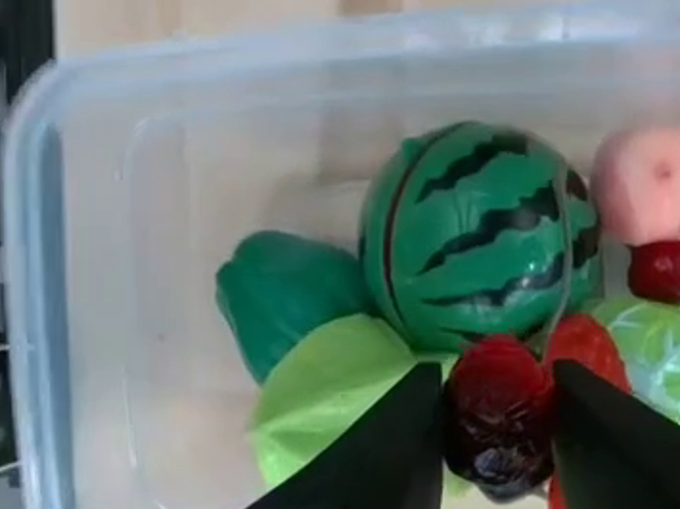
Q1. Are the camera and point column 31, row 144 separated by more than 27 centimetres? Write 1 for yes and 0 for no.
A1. 0

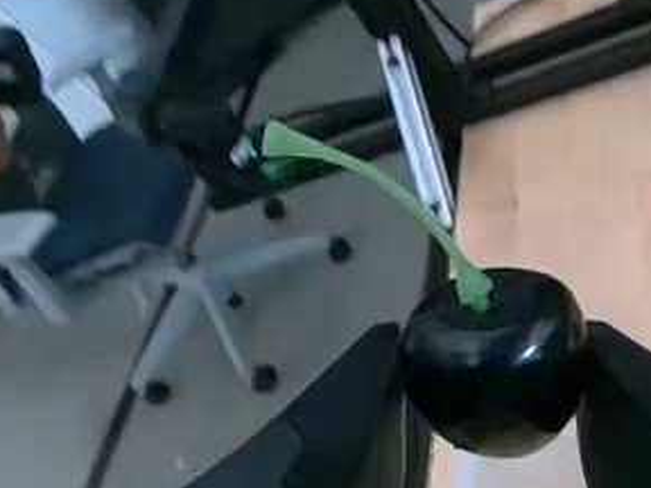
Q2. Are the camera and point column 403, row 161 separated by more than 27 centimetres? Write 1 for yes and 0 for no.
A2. 1

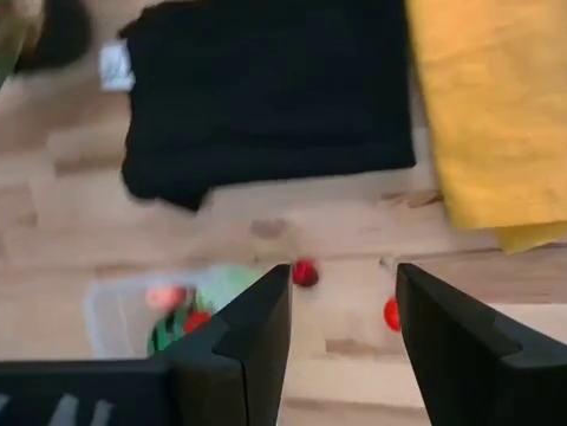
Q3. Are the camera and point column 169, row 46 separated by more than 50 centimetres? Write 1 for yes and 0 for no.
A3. 0

